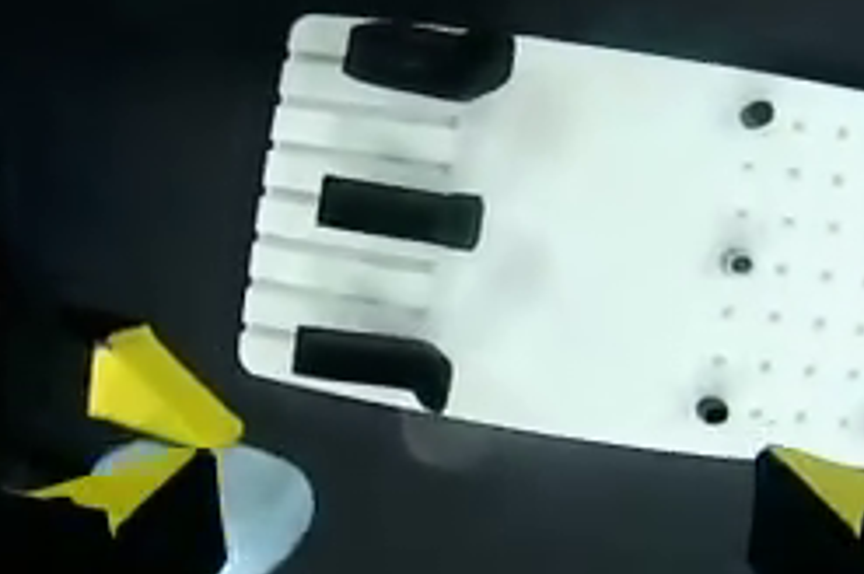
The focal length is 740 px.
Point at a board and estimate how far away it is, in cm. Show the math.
Position in the image: (631, 260)
Edge pixels: (574, 439), (631, 55)
Apparent span = sqrt((631 - 574)**2 + (439 - 55)**2) = 388 px
Actual span ~ 15.6 cm
Depth = focal length * actual span / apparent span = 740 * 15.6 / 388 = 29.8 cm
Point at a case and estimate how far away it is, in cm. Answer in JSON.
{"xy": [253, 512], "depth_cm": 15.0}
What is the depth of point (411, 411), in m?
0.298
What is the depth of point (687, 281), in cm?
28.6
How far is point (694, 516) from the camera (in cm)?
28.5
